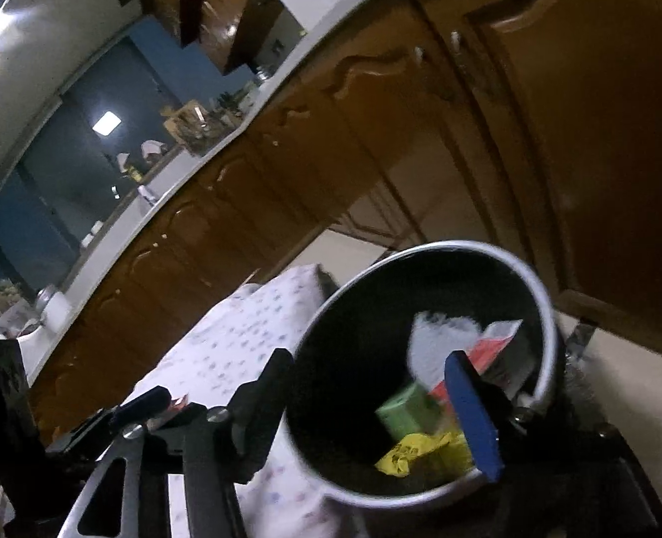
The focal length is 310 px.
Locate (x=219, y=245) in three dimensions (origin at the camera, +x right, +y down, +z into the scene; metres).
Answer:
(-0.606, -0.127, 1.589)

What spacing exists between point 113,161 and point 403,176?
2.143m

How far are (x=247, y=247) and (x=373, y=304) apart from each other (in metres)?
1.471

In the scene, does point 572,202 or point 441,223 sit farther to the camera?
point 441,223

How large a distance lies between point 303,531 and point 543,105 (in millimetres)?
497

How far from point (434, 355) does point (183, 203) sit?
1.551 metres

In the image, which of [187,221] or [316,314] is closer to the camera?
[316,314]

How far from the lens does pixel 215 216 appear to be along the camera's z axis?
1545mm

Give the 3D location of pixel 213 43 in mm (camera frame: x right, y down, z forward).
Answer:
(-810, -1455, 1501)

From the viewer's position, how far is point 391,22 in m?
0.344

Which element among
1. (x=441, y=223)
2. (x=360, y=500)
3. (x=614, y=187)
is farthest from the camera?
(x=441, y=223)

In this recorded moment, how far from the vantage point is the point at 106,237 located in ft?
5.765

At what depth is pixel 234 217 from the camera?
1587 mm

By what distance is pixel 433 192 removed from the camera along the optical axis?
2.151ft

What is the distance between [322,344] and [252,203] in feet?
4.810

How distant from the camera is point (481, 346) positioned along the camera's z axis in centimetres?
21.1

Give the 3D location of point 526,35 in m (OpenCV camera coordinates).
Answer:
(0.211, -0.272, 0.220)

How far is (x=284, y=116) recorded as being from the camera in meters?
0.958

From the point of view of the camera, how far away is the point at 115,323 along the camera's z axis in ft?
4.658

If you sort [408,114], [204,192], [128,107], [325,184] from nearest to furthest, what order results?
[408,114] < [325,184] < [204,192] < [128,107]

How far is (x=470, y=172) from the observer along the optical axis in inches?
19.67

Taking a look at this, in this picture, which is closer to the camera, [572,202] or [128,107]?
[572,202]

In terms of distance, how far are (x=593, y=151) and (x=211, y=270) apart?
1.669m
